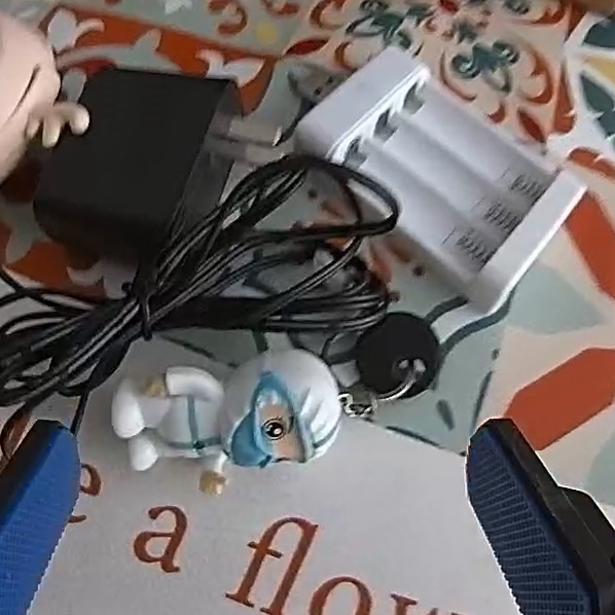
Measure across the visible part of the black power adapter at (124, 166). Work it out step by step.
Actual span ≈ 5.2 cm
Edges: (102, 258), (147, 71)
Span in pixels = √((147 - 102)² + (258 - 71)²) = 192 px
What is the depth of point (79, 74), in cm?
20.4
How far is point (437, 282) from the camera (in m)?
0.17
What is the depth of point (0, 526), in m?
0.08
